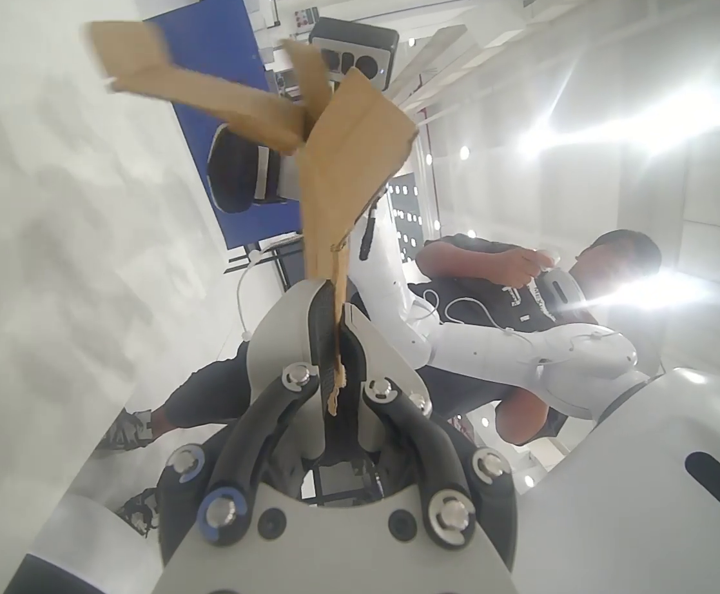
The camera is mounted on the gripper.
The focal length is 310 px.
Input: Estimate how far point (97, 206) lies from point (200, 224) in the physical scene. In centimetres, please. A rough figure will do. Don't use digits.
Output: twenty-two centimetres
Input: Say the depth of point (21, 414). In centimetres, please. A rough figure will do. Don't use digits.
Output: twelve centimetres
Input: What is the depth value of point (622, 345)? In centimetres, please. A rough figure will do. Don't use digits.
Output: forty-four centimetres
